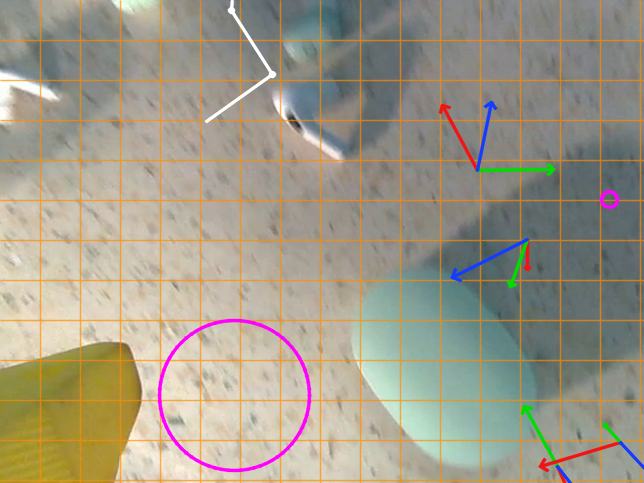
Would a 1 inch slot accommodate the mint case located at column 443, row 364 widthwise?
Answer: No
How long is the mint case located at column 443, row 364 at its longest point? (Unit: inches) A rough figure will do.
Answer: 3 inches
